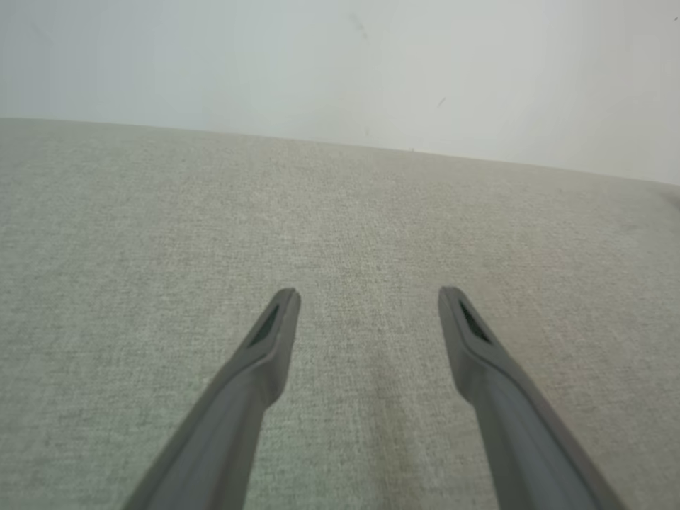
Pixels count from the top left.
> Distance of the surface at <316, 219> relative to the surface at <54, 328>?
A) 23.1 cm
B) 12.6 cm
B)
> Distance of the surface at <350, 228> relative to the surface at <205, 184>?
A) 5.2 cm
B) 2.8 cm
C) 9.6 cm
C)
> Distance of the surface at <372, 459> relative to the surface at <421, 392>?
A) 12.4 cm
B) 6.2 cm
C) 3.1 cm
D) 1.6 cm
C)
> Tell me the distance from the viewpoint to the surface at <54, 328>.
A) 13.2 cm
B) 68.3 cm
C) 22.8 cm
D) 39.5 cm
A)
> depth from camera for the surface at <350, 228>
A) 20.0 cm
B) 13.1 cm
A)
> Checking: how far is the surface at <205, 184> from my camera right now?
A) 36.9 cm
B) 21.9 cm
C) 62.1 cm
B)
